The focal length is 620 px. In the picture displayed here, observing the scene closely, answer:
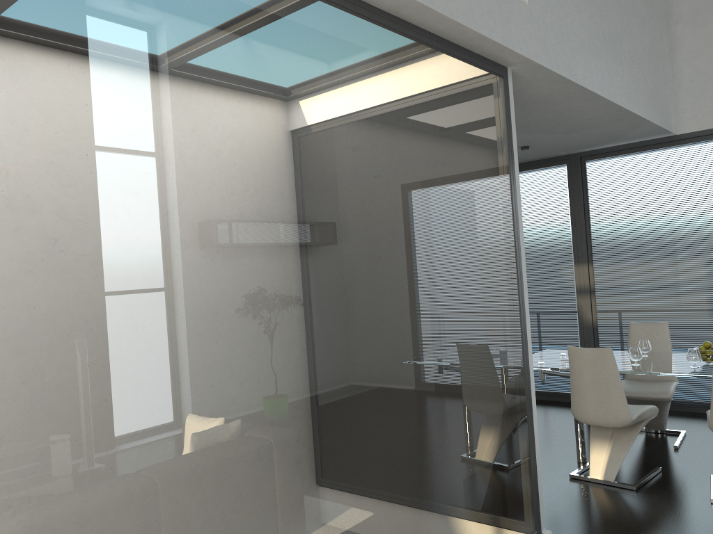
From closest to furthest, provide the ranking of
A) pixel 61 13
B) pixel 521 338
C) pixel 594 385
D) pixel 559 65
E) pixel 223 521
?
pixel 61 13, pixel 223 521, pixel 521 338, pixel 559 65, pixel 594 385

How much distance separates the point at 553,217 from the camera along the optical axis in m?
6.83

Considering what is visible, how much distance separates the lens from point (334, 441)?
7.39ft

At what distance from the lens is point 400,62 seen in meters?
2.73

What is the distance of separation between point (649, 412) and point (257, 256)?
3535 mm

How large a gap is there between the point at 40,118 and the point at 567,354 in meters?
4.81

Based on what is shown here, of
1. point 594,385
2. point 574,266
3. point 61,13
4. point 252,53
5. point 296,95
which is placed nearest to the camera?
point 61,13

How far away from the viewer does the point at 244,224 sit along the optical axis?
1990mm

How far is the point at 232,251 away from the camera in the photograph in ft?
6.39

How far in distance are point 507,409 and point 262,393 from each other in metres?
1.75

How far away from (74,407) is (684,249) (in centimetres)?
596

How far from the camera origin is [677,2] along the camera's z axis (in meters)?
5.94

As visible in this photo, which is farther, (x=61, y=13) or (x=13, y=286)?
(x=61, y=13)

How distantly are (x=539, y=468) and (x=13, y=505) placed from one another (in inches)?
113

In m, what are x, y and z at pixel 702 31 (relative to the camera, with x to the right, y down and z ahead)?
(3.26, -2.22, 5.82)

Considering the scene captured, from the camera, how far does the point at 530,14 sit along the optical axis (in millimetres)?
3459

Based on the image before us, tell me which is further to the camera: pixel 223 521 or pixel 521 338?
pixel 521 338

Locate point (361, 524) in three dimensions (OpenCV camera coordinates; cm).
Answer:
(2, 98, 234)

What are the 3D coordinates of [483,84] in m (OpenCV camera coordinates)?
(0.68, -0.98, 3.31)

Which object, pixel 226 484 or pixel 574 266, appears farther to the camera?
pixel 574 266

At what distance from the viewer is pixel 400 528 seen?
2.52 metres

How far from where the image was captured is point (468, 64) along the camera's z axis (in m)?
3.20

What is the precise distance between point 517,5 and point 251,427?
8.73ft
